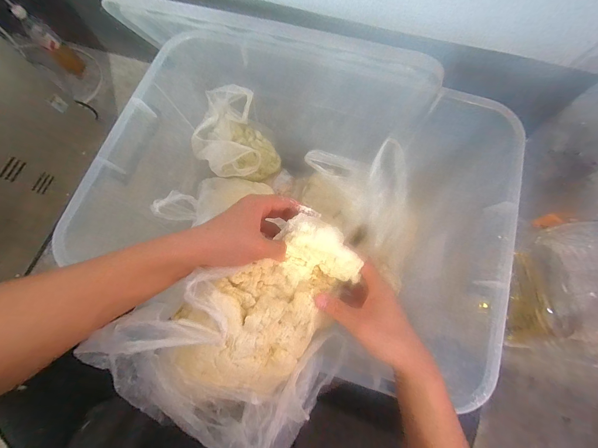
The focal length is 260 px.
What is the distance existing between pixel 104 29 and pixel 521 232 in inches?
61.51

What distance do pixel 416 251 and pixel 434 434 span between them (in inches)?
16.22

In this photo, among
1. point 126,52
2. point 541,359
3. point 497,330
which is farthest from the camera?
point 126,52

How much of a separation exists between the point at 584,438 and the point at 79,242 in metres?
1.195

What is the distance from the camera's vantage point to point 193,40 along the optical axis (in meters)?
0.522

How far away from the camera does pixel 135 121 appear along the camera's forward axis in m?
0.483

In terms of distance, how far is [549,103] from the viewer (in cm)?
57.1

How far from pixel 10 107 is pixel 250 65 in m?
0.584

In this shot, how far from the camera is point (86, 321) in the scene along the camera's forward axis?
24.6 cm

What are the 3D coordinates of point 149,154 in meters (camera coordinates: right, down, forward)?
(-0.308, -0.144, 0.538)

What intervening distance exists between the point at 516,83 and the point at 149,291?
88.4cm

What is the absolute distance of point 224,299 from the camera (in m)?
0.278

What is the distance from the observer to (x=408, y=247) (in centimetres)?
67.3

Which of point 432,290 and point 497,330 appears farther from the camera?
point 432,290

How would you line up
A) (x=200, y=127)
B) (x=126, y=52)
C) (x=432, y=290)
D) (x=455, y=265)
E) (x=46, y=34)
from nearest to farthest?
(x=455, y=265)
(x=432, y=290)
(x=200, y=127)
(x=46, y=34)
(x=126, y=52)

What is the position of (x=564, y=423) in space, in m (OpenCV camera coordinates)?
(0.662, 0.498, 0.652)

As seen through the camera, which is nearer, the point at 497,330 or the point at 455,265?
the point at 497,330

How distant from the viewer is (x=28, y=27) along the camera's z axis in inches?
33.74

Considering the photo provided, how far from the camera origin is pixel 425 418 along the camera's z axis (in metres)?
0.290

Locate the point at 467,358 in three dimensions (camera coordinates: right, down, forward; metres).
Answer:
(0.249, 0.199, 0.387)

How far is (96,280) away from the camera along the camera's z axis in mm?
240

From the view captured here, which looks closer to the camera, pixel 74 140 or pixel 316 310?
pixel 316 310

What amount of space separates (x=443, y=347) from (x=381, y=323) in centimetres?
22.8
